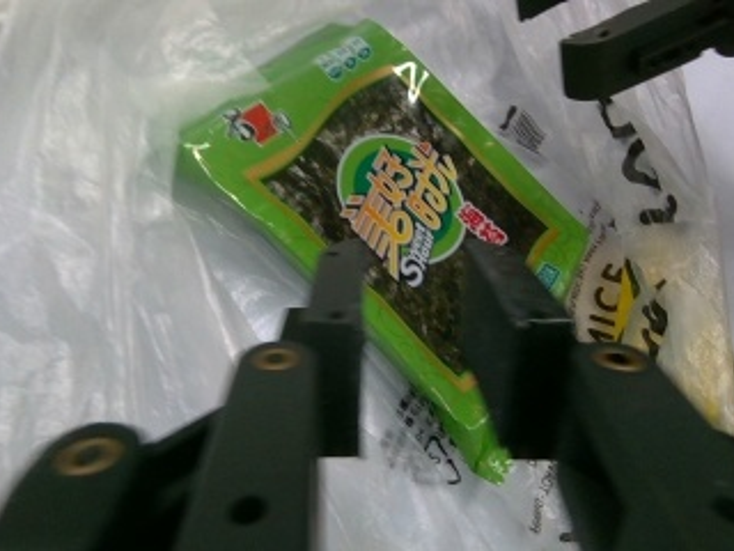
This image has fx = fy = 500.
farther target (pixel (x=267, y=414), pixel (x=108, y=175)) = Pixel (x=108, y=175)
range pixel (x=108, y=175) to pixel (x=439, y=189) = 11 cm
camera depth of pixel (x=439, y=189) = 18 cm
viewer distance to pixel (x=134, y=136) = 16 cm
